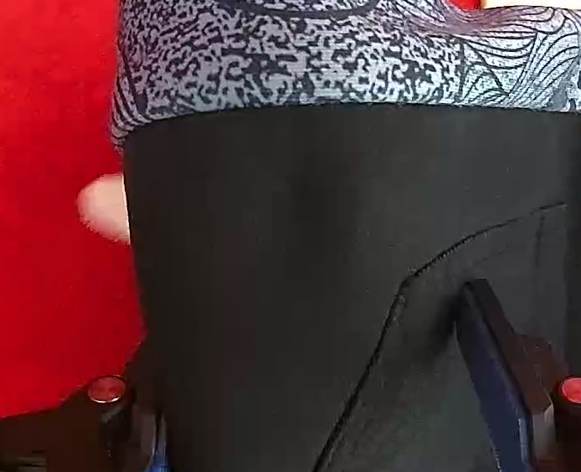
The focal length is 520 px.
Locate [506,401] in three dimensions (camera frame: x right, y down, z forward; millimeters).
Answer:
(38, 32, 86)

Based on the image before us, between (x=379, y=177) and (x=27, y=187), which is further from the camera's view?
(x=27, y=187)

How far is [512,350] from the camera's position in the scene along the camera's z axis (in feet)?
0.304

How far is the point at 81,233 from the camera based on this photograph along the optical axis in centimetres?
19.2

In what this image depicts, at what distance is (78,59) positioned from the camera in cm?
19.2

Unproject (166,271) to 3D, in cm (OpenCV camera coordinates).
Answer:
(-2.5, 0.8, 10.1)

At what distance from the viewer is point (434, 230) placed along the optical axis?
0.107 meters

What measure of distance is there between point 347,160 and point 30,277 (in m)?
0.146

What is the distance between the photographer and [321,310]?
0.100 metres

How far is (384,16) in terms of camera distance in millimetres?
99

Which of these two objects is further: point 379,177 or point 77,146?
point 77,146

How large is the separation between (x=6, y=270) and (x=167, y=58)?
0.129 meters

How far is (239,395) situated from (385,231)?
1.73 inches

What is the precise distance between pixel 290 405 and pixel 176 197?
0.154 feet

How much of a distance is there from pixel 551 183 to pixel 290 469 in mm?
98

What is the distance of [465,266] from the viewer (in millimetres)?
112

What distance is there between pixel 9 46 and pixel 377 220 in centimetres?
17.5

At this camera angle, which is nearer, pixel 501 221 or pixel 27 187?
pixel 501 221

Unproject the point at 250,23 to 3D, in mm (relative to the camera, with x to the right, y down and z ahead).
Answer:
(-9, -42, 96)

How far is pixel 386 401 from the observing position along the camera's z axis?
4.19 inches

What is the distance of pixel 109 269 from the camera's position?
0.195 meters
